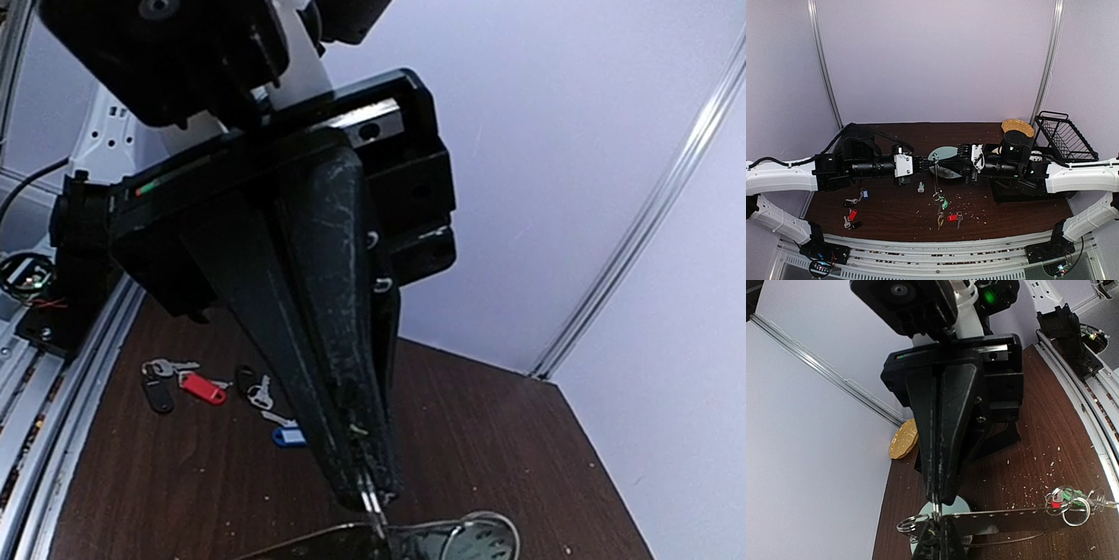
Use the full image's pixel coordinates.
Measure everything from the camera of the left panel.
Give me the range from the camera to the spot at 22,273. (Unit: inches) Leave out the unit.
18.4
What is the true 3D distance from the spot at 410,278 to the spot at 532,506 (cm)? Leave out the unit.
49.8
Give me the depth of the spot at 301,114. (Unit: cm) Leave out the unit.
13.3
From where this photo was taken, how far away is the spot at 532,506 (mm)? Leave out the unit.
540
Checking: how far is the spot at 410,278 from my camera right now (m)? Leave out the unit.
0.167
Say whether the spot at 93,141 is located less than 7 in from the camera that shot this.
No
